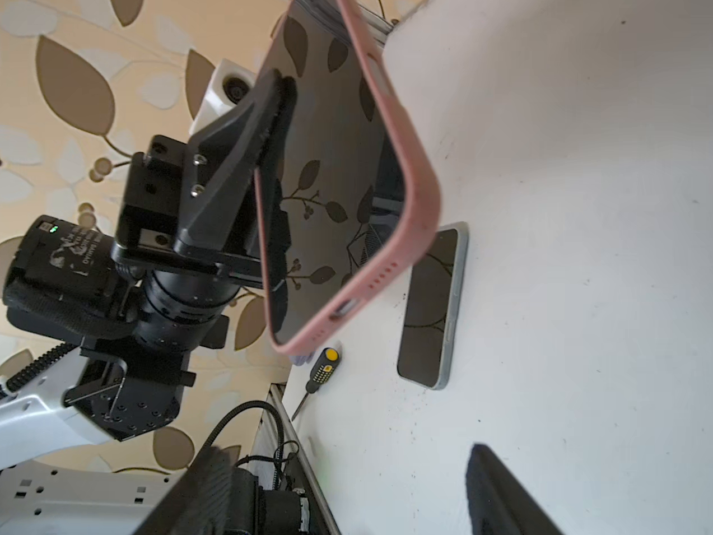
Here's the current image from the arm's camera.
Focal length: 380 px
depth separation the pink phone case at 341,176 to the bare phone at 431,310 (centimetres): 27.4
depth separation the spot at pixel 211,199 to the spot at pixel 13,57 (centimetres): 38.4
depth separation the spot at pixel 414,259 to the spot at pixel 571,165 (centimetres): 20.4
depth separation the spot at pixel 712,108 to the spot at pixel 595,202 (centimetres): 4.8
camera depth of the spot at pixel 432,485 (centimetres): 33.5
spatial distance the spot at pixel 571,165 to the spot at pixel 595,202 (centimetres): 4.0
